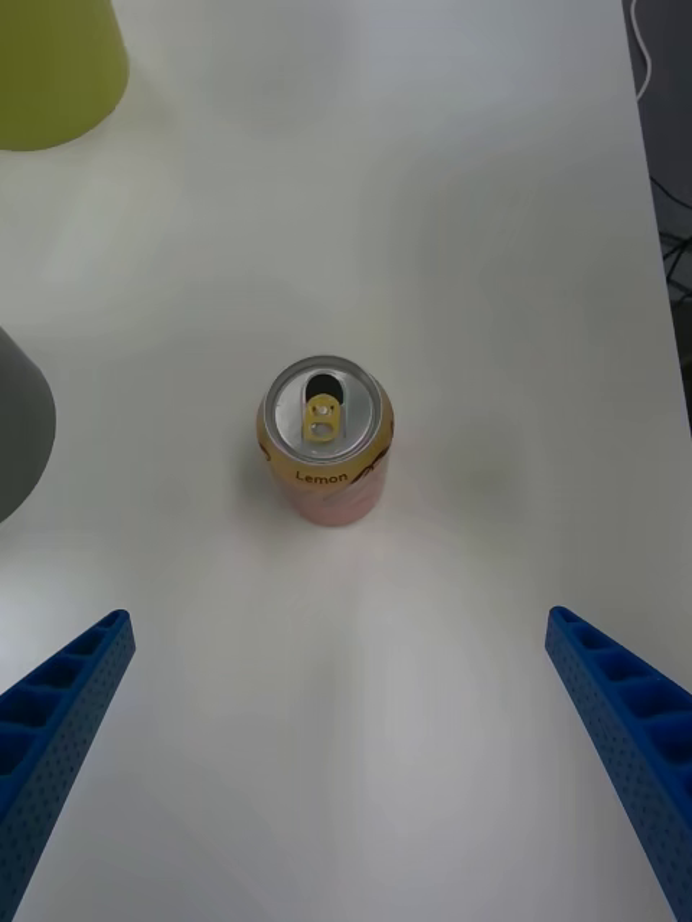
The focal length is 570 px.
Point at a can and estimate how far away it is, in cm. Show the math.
Location: (330, 437)
Endpoints: (258, 440), (391, 440)
Apparent span = 391 - 258 = 133 px
Real span ~ 6.3 cm
Distance from the camera = focal length * real span / apparent span = 570 * 6.3 / 133 = 27.0 cm
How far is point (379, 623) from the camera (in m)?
0.350
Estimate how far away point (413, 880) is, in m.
0.309
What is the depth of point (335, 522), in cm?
34.8
